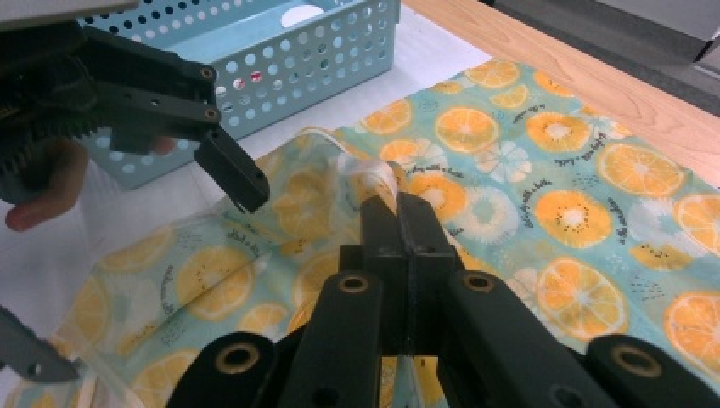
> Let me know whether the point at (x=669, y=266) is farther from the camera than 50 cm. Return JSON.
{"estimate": false}
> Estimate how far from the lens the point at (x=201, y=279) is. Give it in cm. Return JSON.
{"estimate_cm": 22.6}
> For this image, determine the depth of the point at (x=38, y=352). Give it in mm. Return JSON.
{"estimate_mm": 111}
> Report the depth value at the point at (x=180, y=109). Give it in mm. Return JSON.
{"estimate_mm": 163}
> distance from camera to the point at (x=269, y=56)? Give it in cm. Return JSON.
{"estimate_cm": 27.9}
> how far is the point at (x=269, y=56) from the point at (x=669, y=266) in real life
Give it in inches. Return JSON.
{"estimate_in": 12.0}
